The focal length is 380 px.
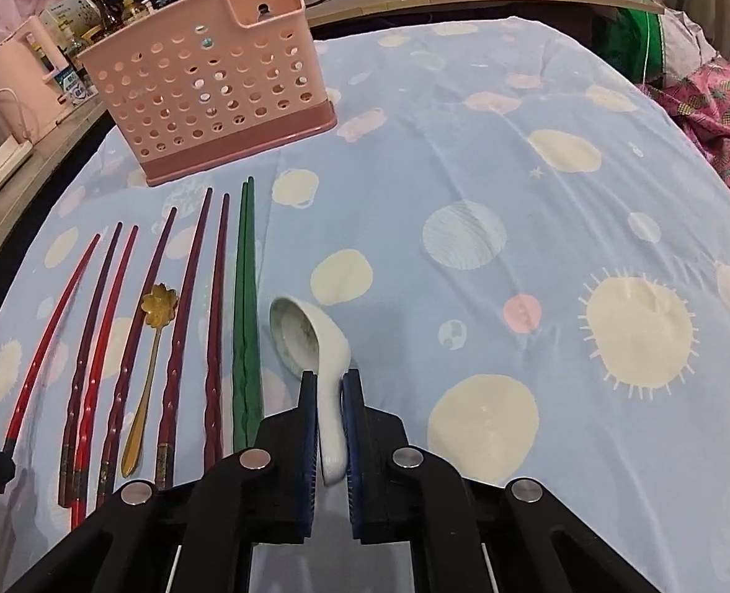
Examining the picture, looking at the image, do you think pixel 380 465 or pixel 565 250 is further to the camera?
pixel 565 250

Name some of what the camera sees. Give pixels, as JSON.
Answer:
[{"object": "white ceramic spoon", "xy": [311, 342]}]

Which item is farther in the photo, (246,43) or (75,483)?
(246,43)

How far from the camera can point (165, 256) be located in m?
0.25

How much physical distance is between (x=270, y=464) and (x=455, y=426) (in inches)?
3.94

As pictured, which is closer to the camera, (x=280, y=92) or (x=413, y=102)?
(x=280, y=92)

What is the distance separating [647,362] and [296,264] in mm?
192

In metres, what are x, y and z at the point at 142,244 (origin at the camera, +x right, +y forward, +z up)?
(-0.171, 0.260, 0.040)

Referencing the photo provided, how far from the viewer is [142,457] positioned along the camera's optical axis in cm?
16.1

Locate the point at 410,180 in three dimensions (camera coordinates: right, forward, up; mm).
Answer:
(30, 236, 73)

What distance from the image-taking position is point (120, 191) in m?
0.32

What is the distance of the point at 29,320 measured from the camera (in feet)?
0.80

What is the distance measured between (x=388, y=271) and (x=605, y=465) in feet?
0.47

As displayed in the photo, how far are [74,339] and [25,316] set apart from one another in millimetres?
106

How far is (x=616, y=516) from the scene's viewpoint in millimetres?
110

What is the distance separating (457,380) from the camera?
16.0 cm

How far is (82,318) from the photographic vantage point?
0.756 feet

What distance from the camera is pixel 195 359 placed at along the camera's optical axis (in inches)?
7.54
